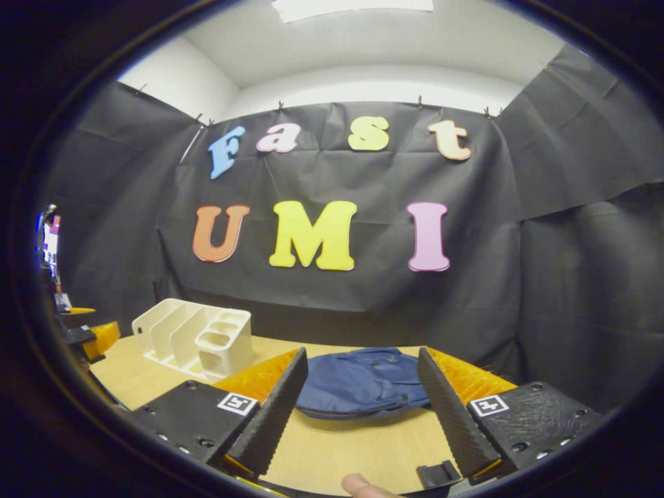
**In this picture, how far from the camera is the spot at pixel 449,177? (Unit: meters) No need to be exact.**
0.86 meters

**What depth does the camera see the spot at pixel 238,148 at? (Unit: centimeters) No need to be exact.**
108 centimeters

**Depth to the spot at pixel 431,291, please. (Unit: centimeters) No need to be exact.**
81 centimeters

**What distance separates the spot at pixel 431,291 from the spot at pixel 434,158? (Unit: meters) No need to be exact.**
0.67 meters

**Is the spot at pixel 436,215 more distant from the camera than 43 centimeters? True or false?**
True

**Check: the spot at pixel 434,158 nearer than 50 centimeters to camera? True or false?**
False

